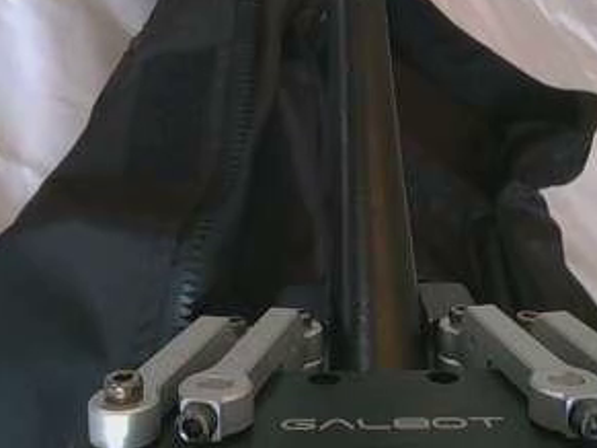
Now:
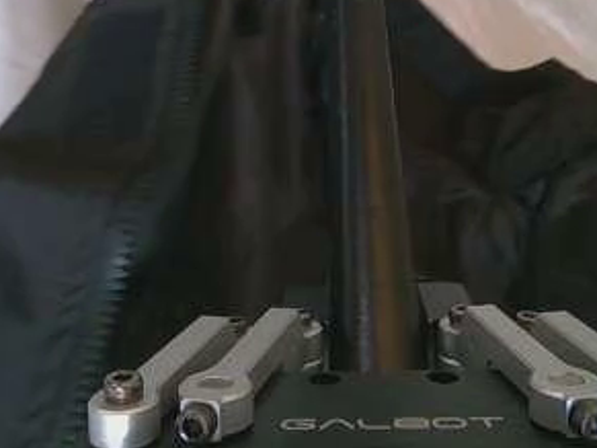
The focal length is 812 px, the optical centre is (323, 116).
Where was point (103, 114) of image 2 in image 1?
[160, 152]
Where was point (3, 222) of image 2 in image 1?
[71, 263]
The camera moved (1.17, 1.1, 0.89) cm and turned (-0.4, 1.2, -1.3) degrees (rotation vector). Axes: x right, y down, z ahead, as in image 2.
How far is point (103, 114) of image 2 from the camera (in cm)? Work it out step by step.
In image 1: (160, 152)
Lens distortion: small
Corrected for the turn = (160, 152) rotated by (0.4, -1.2, 1.3) degrees = (142, 143)
Shift in x = 142 − 103 = 39 px
Pixels from centre = 142 − 323 = -181 px
Depth = (focal length × move right − pixels from centre × move ahead) ÷ shift = (812 × 1.17 − (-181) × 0.89) ÷ 39 = (950.04 − (-161.09)) ÷ 39 = 1111.13 ÷ 39 = 28.5 cm
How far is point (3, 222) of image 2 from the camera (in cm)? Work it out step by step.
In image 1: (71, 263)
Lens distortion: small
Corrected for the turn = (71, 263) rotated by (0.4, -1.2, 1.3) degrees = (49, 252)
Shift in x = 49 − 3 = 46 px
Pixels from centre = 49 − 323 = -274 px
Depth = (focal length × move right − pixels from centre × move ahead) ÷ shift = (812 × 1.17 − (-274) × 0.89) ÷ 46 = (950.04 − (-243.86)) ÷ 46 = 1193.9 ÷ 46 = 26.0 cm
